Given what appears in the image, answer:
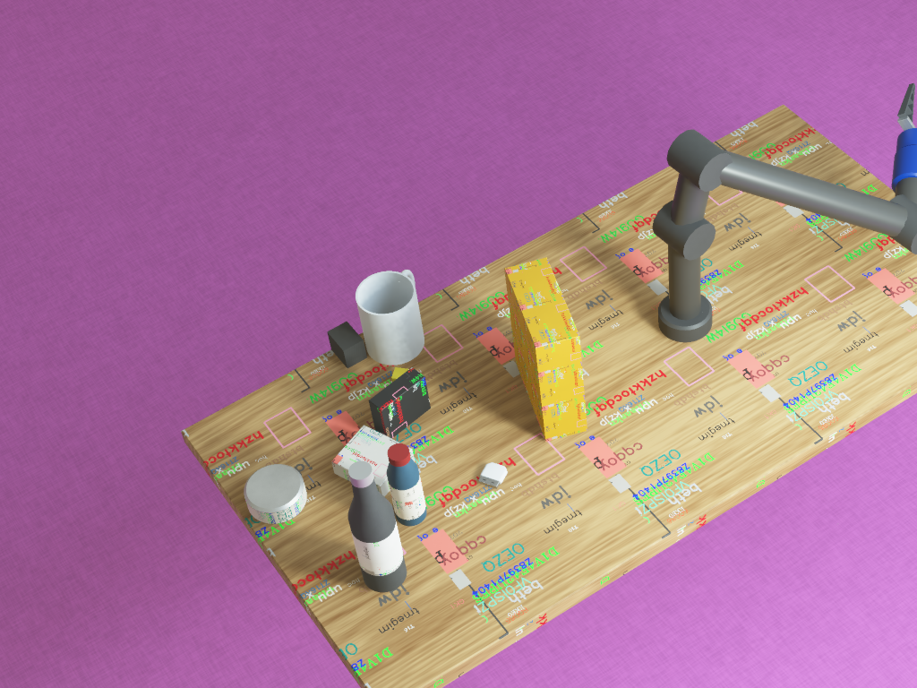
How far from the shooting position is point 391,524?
2.316 metres

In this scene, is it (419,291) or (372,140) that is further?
(372,140)

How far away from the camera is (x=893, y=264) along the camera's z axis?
8.859 ft

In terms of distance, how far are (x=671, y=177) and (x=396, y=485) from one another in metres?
0.783

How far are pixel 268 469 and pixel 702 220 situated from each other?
702mm

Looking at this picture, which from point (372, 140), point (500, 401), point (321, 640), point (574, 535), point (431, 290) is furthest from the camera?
point (372, 140)

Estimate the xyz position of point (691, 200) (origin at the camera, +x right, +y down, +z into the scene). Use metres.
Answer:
(0.321, -0.198, 2.457)

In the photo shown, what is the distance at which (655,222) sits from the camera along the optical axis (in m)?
2.514

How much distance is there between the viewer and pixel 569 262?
277.5 cm

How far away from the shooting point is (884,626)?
10.558 ft

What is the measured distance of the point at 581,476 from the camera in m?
2.498

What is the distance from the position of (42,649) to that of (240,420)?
3.259 feet

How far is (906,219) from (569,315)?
51.3 centimetres

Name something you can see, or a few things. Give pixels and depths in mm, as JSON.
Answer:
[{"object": "box", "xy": [399, 403], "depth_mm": 2545}]

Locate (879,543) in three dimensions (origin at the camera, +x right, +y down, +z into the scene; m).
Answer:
(0.787, 0.372, 3.337)

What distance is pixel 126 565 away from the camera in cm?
348.6

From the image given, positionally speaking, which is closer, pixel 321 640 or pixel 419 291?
pixel 321 640

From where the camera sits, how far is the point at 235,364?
3808mm
